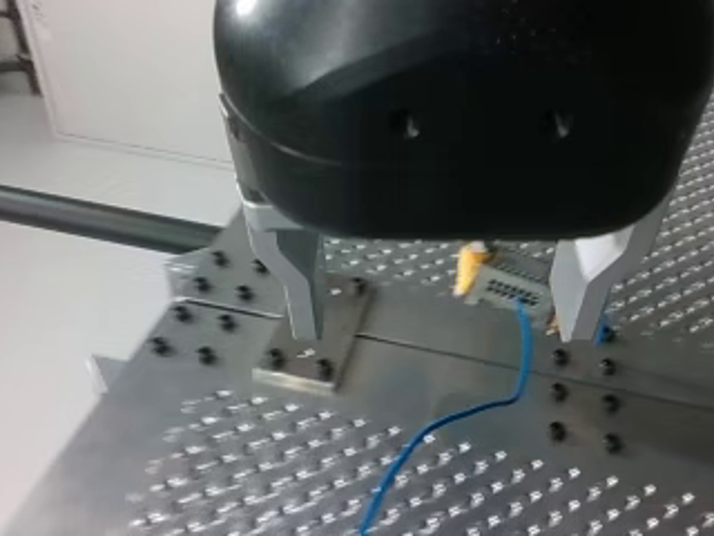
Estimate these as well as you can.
> the surface at 206,333 further than 70 centimetres from cam
Write 1 for yes and 0 for no.
0
> Find the difference in distance from the camera, the surface at 61,293 versus the surface at 16,400. Report lengths in cm. No need to be exact. Don't use digits.
twenty-two centimetres
> The surface at 30,293 closer than the surface at 228,499? Write 1 for yes and 0 for no.
0
> Estimate the real-world distance between the surface at 228,499 and the surface at 61,293. Report lengths in cm. No need to be exact. Don't use digits.
one hundred thirty-one centimetres
> The surface at 61,173 vs the surface at 561,362: is the first one farther from the camera? Write 1 for yes and 0 for no.
1
> What's the spatial distance between the surface at 61,173 and the surface at 30,293 (cm)? No need to be exact. Don't use digits.
forty-seven centimetres
